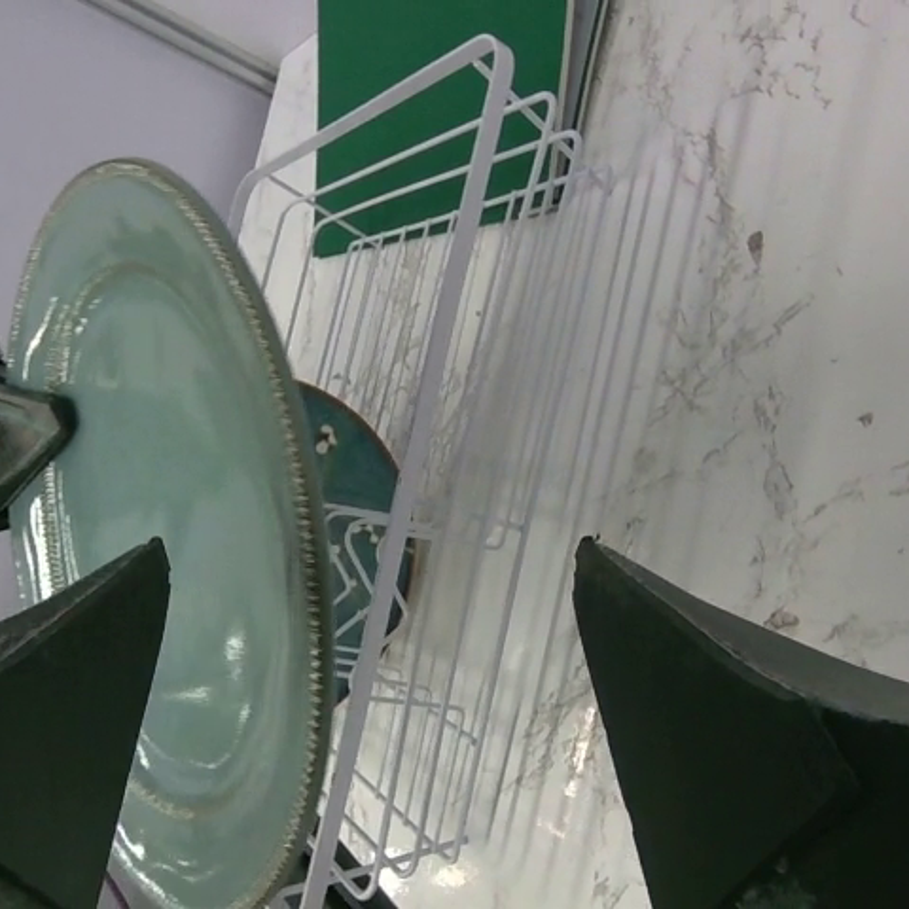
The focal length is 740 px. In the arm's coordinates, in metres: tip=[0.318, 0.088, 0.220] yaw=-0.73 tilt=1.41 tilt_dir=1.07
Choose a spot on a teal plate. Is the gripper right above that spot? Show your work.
Teal plate: pixel (141, 320)
Going straight down, the gripper lands at: (369, 559)
Gap right in the image ≈ -0.070 m
Gap up in the image ≈ 0.084 m
Image right, in the arm's axes = (cos(yaw), sin(yaw)) = (cos(-0.73), sin(-0.73)) = (0.745, -0.667)
Image up, in the arm's axes = (-sin(yaw), cos(yaw)) = (0.667, 0.745)
Move = gap right × image right + gap up × image up = -0.070 × (0.745, -0.667) + 0.084 × (0.667, 0.745) = (0.004, 0.109) m
New position = tip + move = (0.318, 0.088) + (0.004, 0.109) = (0.322, 0.197) m
Length of the move = √(0.004² + 0.109²) = 0.109 m
Lined up (within 0.02 m)? 0.109 ≥ 0.02, so no
